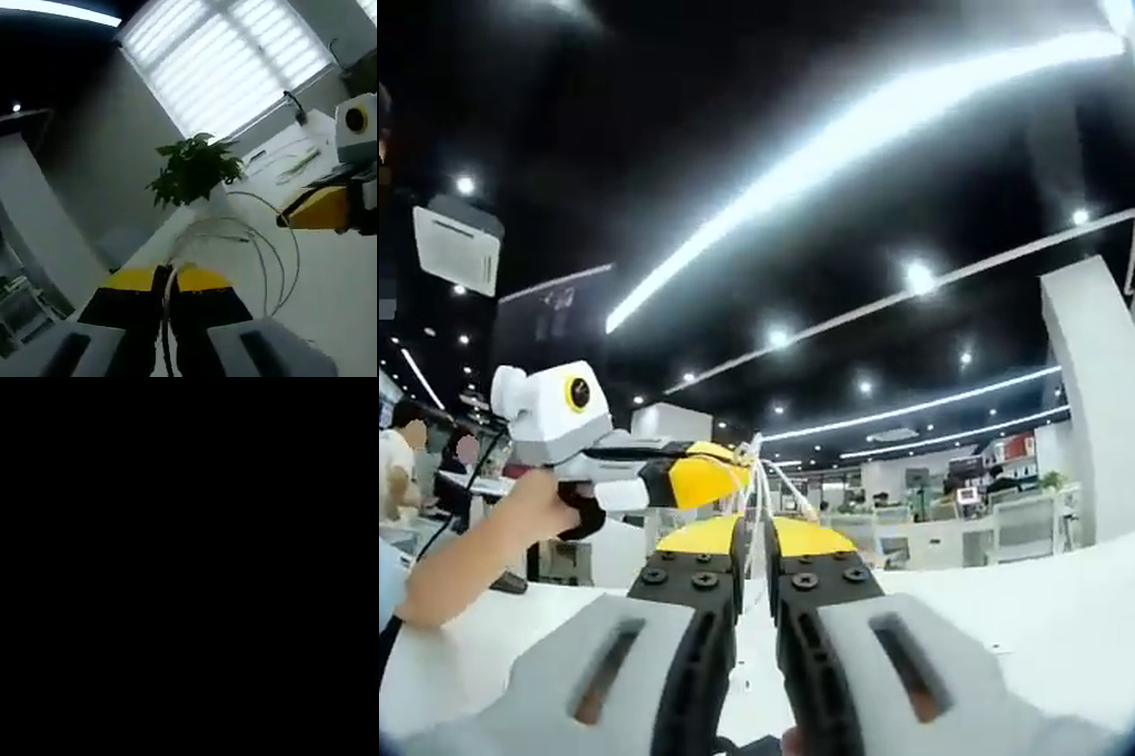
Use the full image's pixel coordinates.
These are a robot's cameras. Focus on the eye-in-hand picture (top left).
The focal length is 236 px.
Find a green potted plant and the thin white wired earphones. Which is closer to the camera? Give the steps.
Green potted plant: at (193, 170), depth ≈ 84.1 cm
Thin white wired earphones: at (266, 248), depth ≈ 47.8 cm
Depths: 47.8 < 84.1
Closer: thin white wired earphones
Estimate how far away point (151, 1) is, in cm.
235.1
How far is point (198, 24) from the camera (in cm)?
221.9
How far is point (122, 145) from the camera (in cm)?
294.7
